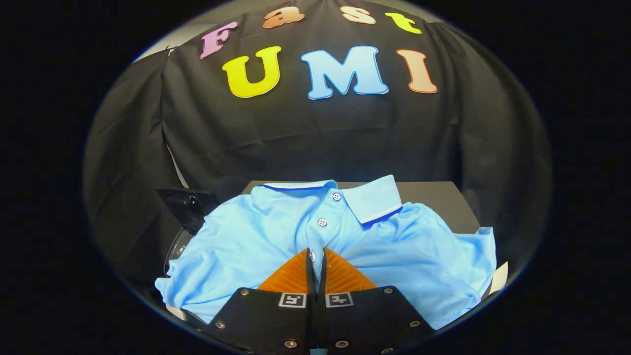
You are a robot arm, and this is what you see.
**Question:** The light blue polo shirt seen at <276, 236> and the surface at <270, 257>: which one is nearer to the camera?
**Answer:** The surface at <270, 257>

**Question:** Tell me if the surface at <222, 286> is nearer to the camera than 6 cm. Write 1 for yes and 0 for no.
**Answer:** 0

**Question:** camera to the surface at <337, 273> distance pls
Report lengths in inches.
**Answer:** ~3.8 in

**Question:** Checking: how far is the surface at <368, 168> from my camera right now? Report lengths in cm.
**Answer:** ~79.1 cm

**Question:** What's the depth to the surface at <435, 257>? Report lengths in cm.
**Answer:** ~10.7 cm

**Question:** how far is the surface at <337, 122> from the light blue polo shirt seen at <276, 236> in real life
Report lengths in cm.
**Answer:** ~66.0 cm

